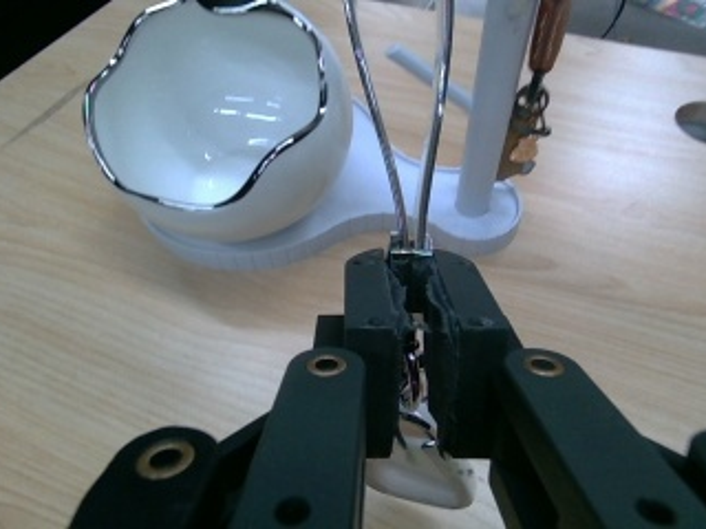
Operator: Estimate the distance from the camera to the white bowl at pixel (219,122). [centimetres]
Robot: 29.2
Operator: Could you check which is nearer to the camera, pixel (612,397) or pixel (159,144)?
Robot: pixel (612,397)
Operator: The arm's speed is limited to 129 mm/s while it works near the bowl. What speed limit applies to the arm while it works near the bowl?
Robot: 129 mm/s
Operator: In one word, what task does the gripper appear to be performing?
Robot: Grasping
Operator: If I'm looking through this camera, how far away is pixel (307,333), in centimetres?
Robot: 25.6
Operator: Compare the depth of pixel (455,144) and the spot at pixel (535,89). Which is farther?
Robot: pixel (455,144)
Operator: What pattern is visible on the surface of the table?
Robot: The table surface has a light wood-grain pattern.
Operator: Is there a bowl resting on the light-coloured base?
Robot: Yes, there is.
